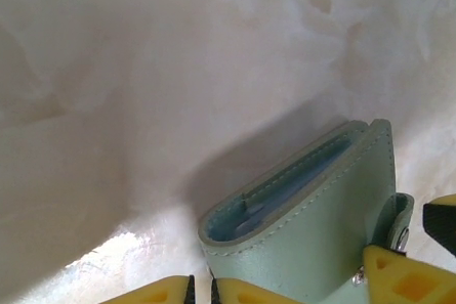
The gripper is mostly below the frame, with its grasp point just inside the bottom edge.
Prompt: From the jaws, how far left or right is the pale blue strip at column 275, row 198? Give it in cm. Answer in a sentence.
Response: Lining my fingers up with the pale blue strip at column 275, row 198 takes a sideways move of 2.1 cm to the right.

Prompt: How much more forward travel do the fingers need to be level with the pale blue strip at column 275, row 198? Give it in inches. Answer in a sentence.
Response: In the gripper's forward direction, the gap from the tips to the pale blue strip at column 275, row 198 measures 1.4 in.

